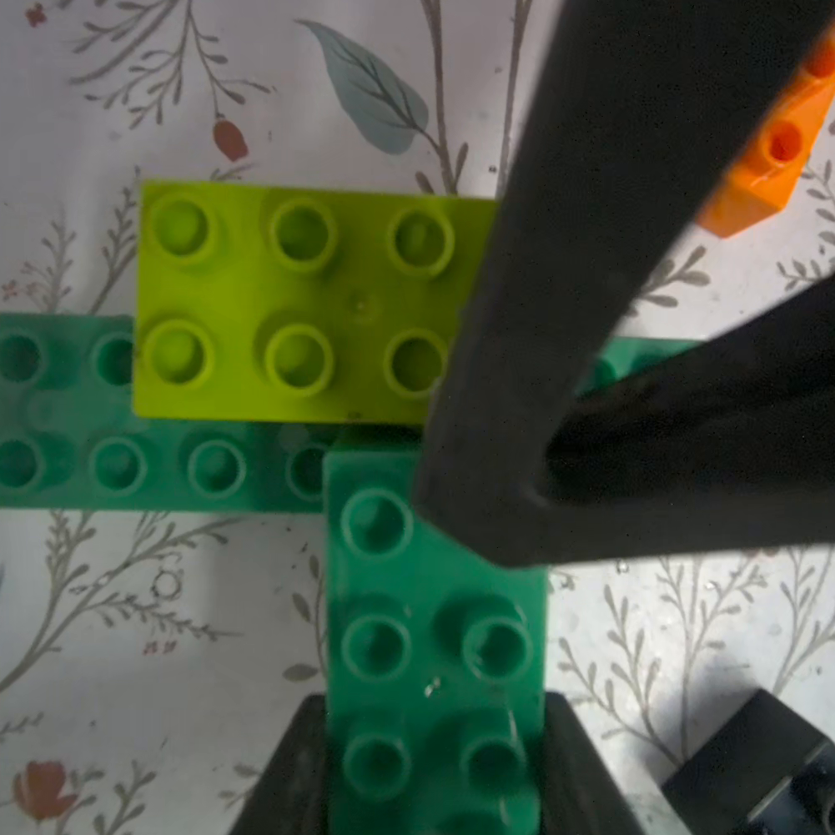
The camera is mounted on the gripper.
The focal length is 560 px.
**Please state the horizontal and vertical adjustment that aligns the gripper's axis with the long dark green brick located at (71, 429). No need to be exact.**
It's 6 cm to the left and 4 cm up in the gripper's frame.

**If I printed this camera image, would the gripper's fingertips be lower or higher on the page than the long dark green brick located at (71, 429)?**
The gripper's fingertips are lower in the camera image.

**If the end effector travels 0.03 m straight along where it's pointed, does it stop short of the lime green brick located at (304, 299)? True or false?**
false

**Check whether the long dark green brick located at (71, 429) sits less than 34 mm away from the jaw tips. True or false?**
false

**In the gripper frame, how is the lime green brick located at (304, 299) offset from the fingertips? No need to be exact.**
The TCP reaches the lime green brick located at (304, 299) after a tool-frame translation of 2 cm to the left, 6 cm up and 1 cm forward.

